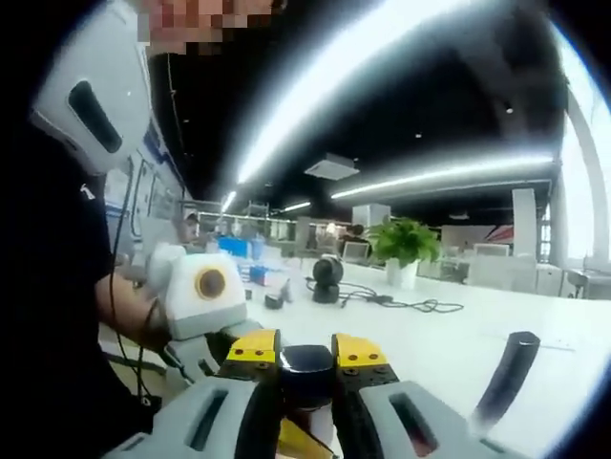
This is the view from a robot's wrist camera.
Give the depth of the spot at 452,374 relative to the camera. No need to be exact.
approximately 20 centimeters
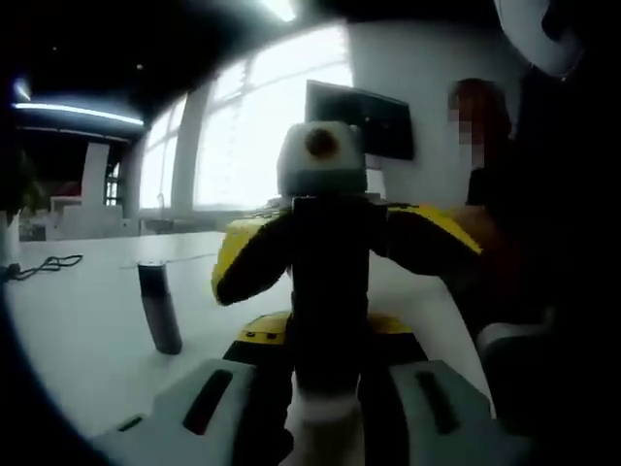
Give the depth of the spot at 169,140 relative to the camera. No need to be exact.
approximately 228 centimeters
